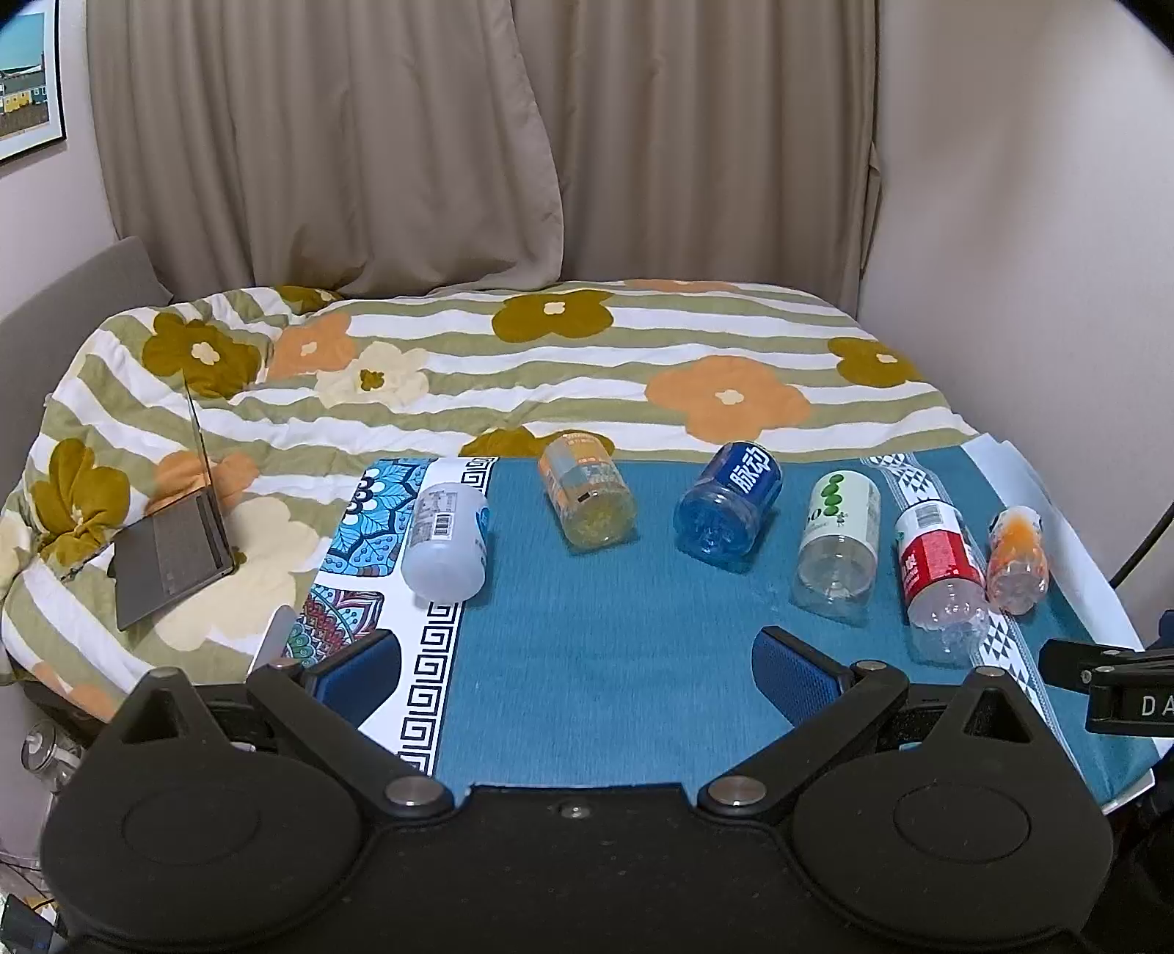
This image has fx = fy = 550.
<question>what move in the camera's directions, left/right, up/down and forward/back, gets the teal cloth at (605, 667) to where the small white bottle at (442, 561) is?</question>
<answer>0.109 m to the left / 0.068 m up / 0.009 m forward.</answer>
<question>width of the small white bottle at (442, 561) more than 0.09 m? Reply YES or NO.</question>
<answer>NO.</answer>
